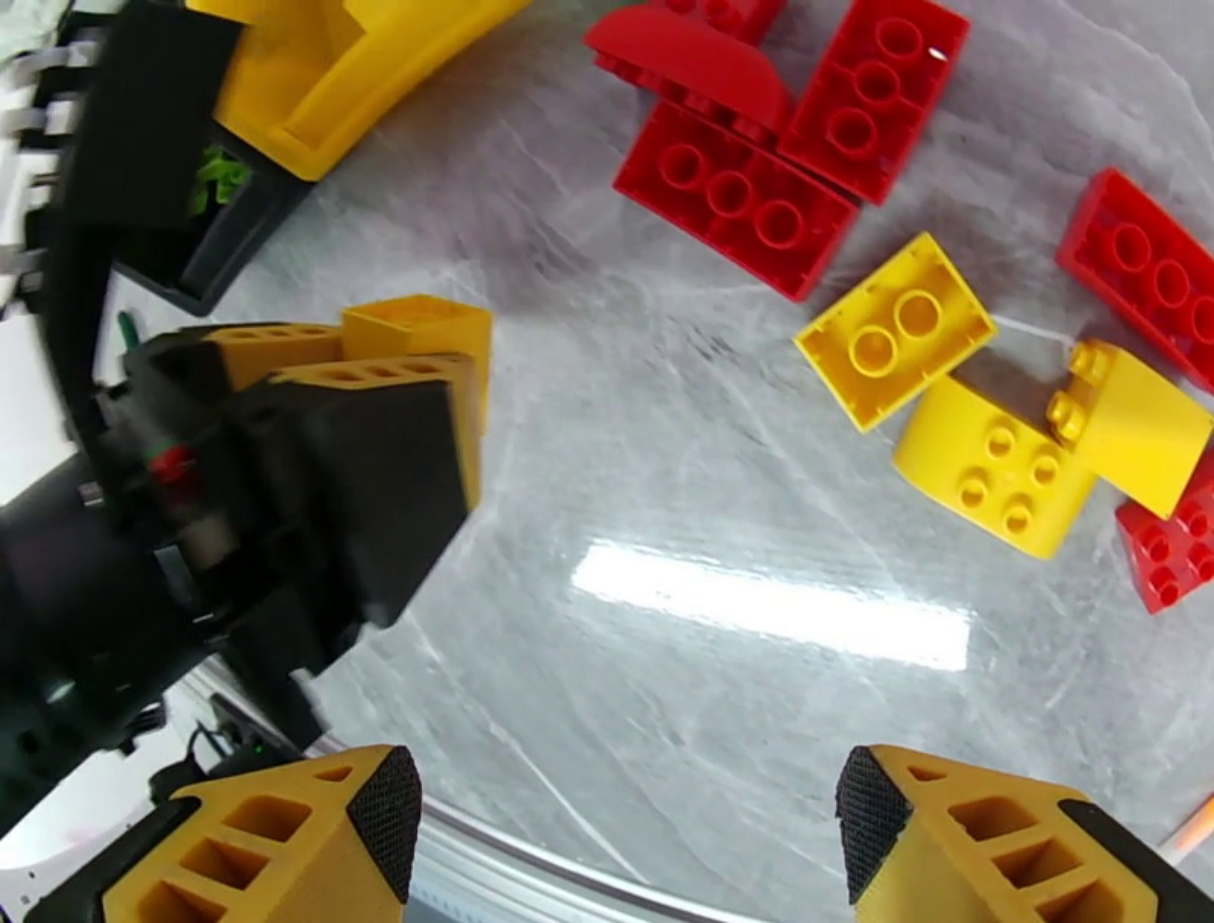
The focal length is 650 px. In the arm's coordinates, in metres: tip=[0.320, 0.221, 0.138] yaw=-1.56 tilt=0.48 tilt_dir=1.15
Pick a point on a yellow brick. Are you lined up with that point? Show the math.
Yellow brick: pixel (912, 322)
Going straight down, the gripper lands at: (802, 517)
Error right in the image ~ 0.031 m
Error up in the image ~ 0.065 m
Image right, in the arm's axes = (cos(yaw), sin(yaw)) = (cos(-1.56), sin(-1.56)) = (0.011, -1.000)
Image up, in the arm's axes = (-sin(yaw), cos(yaw)) = (1.000, 0.011)
Move = error right * image right + error up * image up = 0.031 * (0.011, -1.000) + 0.065 * (1.000, 0.011) = (0.065, -0.030) m
Target = tip + move = (0.320, 0.221) + (0.065, -0.030) = (0.385, 0.191) m
Length of the move = sqrt(0.065**2 + (-0.030)**2) = 0.072 m
Lined up (within 0.02 m)? 0.072 >= 0.02, so no
